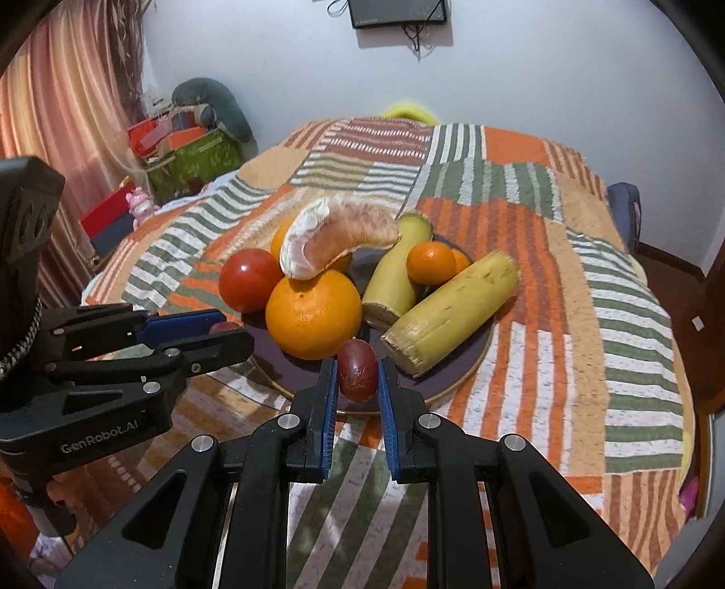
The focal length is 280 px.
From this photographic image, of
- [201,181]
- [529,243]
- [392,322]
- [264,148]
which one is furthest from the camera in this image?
[264,148]

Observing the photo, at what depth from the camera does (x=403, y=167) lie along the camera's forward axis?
40.9cm

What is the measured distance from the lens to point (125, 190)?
72.4 cm

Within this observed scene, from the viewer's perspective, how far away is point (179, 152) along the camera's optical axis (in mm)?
1075

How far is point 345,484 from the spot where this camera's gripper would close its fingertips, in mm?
66

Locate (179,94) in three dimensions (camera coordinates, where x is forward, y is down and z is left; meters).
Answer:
(1.084, -1.228, 1.048)

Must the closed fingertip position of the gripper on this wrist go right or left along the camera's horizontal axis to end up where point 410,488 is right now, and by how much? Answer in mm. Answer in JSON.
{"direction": "right", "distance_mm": 30}

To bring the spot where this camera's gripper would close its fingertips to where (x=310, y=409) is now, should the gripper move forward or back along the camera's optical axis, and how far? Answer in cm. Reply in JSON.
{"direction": "back", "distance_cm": 4.3}

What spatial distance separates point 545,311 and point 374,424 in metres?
0.162

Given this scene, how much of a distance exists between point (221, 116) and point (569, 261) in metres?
1.665

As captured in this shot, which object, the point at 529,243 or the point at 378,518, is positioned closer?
the point at 378,518

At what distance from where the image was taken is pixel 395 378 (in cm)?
10.4

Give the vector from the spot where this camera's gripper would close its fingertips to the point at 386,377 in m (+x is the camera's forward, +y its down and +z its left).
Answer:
(-0.024, -0.007, -0.011)

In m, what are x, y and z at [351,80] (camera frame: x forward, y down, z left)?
(1.001, -1.012, 0.015)

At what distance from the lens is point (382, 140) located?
0.465m

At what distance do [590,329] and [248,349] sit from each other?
25.3 cm

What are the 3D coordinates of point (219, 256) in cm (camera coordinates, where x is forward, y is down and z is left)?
(29.0, -5.0, 15.3)

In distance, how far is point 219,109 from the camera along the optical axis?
3.736 ft

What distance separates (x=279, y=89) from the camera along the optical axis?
1110mm

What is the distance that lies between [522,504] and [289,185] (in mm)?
450

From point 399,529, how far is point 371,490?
3.0cm

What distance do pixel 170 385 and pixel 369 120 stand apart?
60.6cm

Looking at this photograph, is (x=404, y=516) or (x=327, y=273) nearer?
(x=404, y=516)

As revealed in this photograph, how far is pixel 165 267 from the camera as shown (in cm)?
29.3

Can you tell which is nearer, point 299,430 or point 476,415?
point 299,430

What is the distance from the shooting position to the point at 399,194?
1.164 feet

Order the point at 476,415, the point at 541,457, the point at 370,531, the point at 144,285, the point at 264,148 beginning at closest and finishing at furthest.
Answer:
the point at 541,457, the point at 370,531, the point at 476,415, the point at 144,285, the point at 264,148
